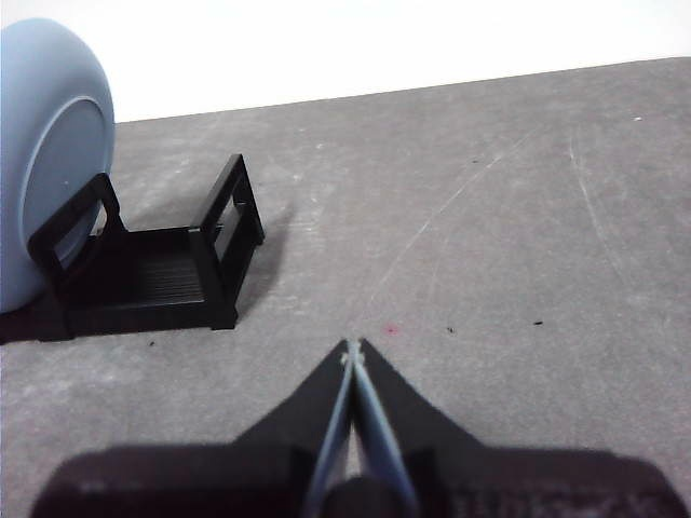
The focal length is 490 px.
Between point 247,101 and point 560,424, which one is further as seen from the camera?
point 247,101

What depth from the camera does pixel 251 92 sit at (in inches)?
29.75

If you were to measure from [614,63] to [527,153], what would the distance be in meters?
0.351

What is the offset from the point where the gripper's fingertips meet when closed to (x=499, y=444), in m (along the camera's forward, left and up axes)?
(0.100, -0.070, -0.064)

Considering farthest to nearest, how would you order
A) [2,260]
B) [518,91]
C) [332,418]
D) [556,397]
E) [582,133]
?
1. [518,91]
2. [582,133]
3. [2,260]
4. [556,397]
5. [332,418]

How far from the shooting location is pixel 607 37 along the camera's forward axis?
698 millimetres

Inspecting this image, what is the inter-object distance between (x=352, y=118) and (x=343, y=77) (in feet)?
0.396

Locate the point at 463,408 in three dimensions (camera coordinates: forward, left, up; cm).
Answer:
(25.3, -5.7, -7.8)

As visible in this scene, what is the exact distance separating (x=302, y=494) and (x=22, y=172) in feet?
0.935

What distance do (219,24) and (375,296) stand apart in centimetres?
55.8

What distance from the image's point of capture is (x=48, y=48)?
0.282 meters

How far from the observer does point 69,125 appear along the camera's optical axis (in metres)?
0.311

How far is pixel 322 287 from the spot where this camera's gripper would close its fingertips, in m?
0.222

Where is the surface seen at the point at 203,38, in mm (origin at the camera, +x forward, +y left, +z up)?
(716, 220, 322)

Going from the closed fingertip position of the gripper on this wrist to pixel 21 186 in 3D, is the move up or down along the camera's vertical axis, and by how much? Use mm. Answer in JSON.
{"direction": "up", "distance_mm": 66}

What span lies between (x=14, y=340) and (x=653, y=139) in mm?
583

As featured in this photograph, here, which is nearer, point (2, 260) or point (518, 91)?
point (2, 260)

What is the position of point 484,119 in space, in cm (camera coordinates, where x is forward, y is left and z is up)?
(59.2, -15.8, 16.8)

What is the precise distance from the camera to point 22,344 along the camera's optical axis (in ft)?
1.118

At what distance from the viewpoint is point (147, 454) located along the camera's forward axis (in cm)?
5.6

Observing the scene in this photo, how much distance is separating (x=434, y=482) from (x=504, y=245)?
330 mm

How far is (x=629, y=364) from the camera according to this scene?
0.263 metres

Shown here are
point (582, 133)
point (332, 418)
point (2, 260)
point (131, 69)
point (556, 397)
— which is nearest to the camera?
point (332, 418)

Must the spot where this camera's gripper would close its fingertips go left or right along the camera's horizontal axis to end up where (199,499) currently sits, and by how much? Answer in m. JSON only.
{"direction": "left", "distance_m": 0.016}

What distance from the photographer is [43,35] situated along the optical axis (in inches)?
11.10

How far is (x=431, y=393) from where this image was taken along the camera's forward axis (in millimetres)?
264

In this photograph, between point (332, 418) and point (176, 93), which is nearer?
point (332, 418)
